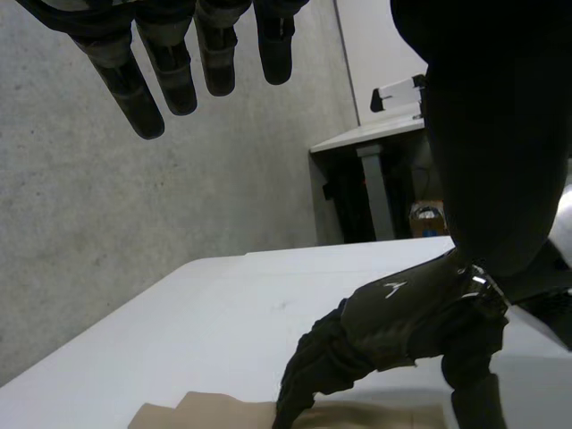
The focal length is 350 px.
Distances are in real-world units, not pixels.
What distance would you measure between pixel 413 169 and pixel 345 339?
70.52 inches

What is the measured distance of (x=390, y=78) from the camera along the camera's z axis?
2.420 metres

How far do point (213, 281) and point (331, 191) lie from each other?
1.296 meters

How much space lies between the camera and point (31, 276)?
0.585 m

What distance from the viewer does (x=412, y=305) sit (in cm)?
20.8

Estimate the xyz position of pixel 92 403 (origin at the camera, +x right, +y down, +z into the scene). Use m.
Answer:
(-0.237, 0.227, 0.423)

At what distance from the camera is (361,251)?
0.665 meters

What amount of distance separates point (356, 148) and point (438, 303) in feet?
5.115

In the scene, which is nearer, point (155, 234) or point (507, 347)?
point (507, 347)

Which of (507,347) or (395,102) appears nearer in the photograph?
(507,347)

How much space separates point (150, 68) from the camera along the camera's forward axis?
0.872 metres

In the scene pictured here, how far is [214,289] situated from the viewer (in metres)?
0.675

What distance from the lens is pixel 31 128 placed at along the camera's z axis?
0.612 meters

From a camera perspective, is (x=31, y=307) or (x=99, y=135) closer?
(x=31, y=307)

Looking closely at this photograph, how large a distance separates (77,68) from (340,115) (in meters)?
1.769

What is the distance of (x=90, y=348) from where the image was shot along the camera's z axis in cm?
57.4

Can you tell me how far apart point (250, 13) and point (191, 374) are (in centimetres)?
136.0

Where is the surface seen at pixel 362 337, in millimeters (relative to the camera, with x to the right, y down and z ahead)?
(47, 75, 218)

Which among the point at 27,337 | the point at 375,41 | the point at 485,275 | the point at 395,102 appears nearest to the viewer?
the point at 485,275

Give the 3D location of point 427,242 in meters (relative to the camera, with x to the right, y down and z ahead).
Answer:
(0.255, 0.046, 0.633)

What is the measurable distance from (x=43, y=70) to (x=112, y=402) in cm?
59.3

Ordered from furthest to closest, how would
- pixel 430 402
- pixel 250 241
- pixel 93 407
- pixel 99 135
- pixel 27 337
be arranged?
pixel 250 241 > pixel 99 135 > pixel 27 337 > pixel 93 407 > pixel 430 402

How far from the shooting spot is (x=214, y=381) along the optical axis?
405mm
